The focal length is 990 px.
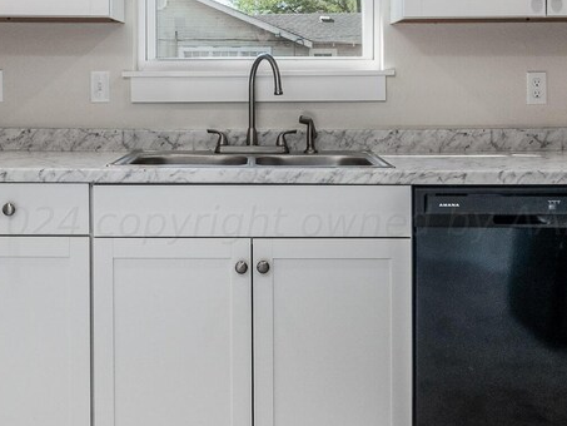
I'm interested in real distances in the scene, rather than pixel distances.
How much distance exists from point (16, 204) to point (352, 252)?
83 cm

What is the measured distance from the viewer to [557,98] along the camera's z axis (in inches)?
122

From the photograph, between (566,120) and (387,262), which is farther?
(566,120)

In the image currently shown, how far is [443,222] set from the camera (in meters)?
2.38

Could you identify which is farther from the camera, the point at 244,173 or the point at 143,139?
the point at 143,139

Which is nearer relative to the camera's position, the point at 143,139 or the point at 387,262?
the point at 387,262

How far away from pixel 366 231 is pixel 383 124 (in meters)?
0.77

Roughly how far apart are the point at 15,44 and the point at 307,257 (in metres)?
1.28

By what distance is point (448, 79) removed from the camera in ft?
10.1

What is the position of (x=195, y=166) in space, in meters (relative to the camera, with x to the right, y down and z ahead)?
(-0.24, -0.13, 2.65)

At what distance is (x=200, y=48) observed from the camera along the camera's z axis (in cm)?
314

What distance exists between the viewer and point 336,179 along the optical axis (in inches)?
93.6

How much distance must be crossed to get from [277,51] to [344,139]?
362 millimetres

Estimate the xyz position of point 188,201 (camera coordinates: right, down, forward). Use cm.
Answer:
(-23, -3, 239)

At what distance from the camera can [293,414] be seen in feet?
8.05

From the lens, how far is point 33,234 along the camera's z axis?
2.41 metres

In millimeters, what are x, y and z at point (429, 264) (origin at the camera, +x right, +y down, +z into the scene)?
(355, 126, 2394)

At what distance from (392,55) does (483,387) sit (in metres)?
1.14

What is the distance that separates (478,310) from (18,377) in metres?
1.15

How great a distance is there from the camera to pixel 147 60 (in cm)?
312

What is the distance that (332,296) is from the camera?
7.94 feet
